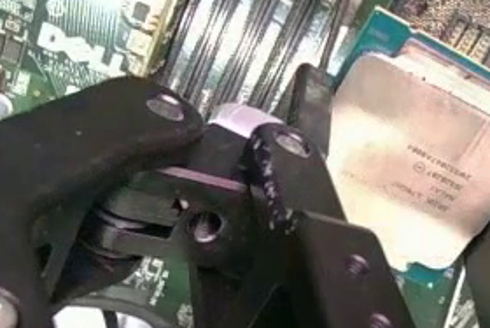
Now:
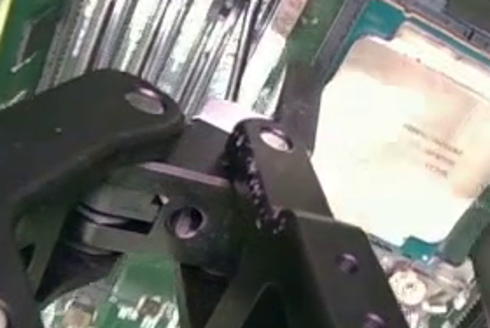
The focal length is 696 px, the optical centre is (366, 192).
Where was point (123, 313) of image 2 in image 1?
hidden
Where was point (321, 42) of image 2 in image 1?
out of view
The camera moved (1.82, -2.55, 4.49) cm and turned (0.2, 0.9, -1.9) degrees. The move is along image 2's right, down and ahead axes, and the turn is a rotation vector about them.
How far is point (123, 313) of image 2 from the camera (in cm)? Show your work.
In image 1: hidden, so can't triangulate
Estimated depth ≈ 19.4 cm
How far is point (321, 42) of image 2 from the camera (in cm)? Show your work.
In image 1: out of view, so can't triangulate
Estimated depth ≈ 15.0 cm
